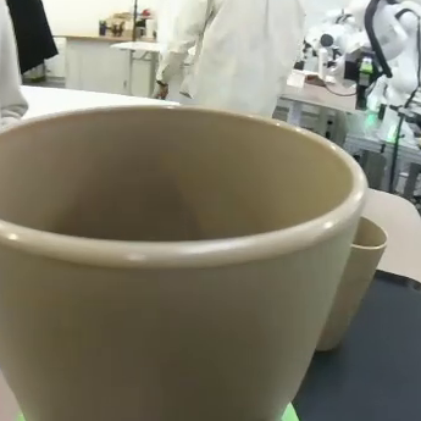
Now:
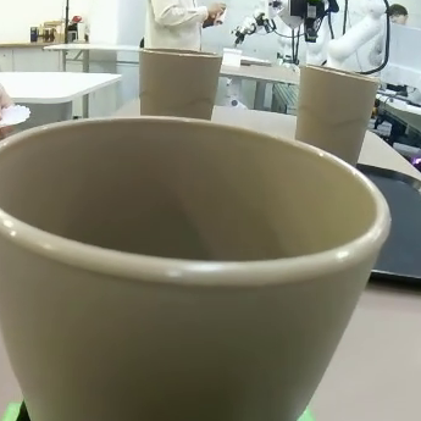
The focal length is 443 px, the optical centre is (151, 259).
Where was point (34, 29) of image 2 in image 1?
[103, 23]
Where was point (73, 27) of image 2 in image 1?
[142, 23]
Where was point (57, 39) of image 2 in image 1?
[126, 35]
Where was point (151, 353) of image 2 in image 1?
on the gripper
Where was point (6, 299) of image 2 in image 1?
on the gripper
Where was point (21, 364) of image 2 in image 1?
on the gripper
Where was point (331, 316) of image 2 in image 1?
on the gripper
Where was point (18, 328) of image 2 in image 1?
on the gripper
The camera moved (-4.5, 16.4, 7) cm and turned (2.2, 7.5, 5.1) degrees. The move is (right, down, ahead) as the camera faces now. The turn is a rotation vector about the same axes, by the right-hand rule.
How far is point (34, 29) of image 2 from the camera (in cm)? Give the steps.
Same point in image 1: (103, 23)
Lens distortion: too large to triangulate
Depth by eye ≈ 375.7 cm
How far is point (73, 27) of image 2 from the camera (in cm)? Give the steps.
Same point in image 1: (142, 23)
Lens distortion: too large to triangulate
Depth by eye ≈ 374.0 cm
